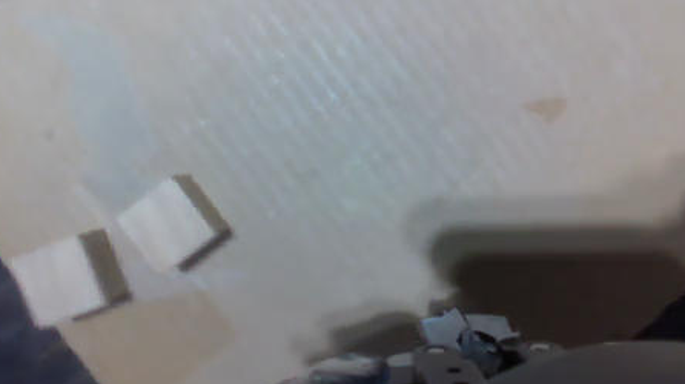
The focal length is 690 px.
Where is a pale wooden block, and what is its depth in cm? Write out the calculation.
Location: (68, 277)
Opposite edges: (55, 244), (83, 313)
Span in pixels = sqrt((83 - 55)^2 + (313 - 244)^2) = 74 px
Real span: about 3.1 cm
Distance = focal length * real span / span in pixels = 690 * 3.1 / 74 = 28.9 cm
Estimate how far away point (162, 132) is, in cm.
31.6
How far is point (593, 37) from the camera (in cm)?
31.1
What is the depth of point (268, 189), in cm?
31.7
